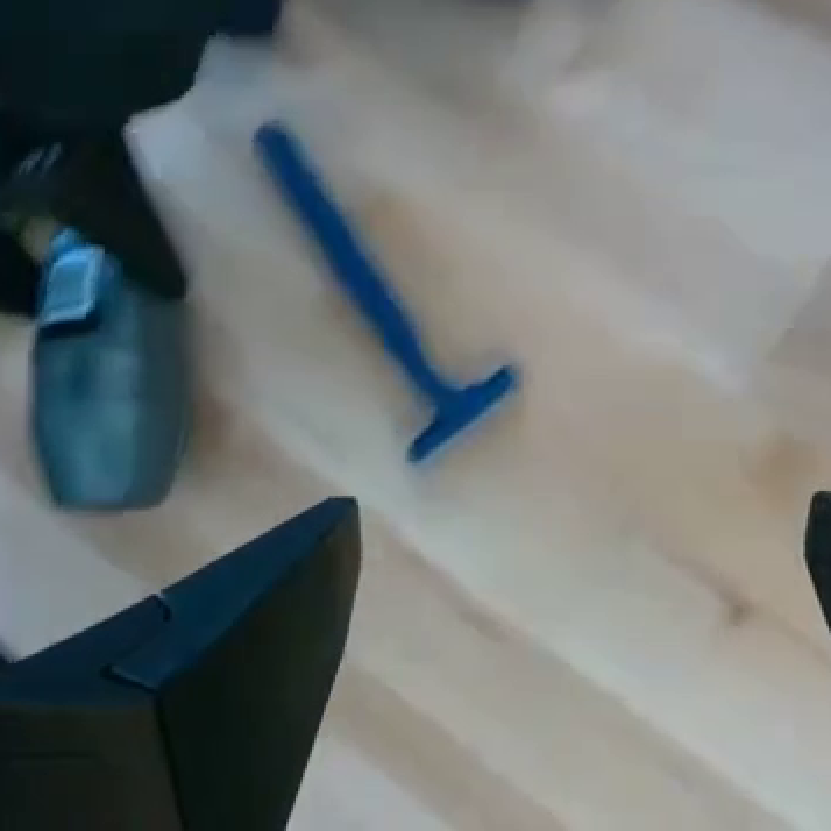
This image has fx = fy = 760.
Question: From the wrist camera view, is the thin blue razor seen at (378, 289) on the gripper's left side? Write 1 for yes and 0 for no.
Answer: 1

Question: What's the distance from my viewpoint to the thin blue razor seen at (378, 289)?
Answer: 220 millimetres

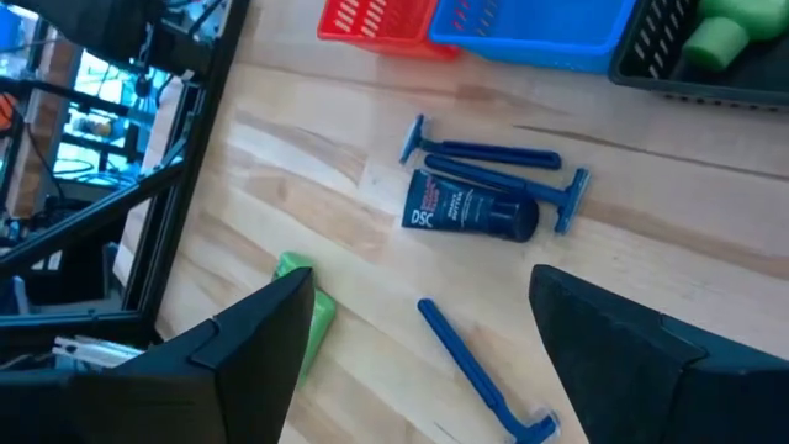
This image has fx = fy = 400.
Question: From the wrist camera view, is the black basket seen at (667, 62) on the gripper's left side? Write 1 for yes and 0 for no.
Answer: 0

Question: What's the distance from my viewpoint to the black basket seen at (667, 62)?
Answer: 214 millimetres

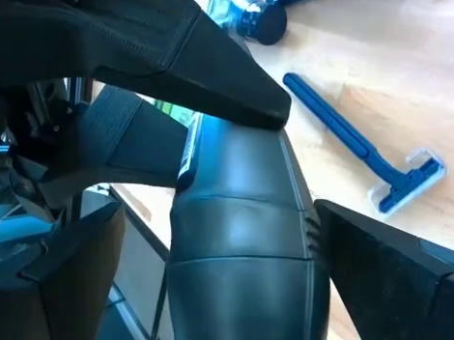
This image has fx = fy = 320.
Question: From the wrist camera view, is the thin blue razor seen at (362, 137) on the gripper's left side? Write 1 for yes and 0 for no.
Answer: 0

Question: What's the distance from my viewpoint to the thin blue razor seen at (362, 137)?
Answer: 188 millimetres

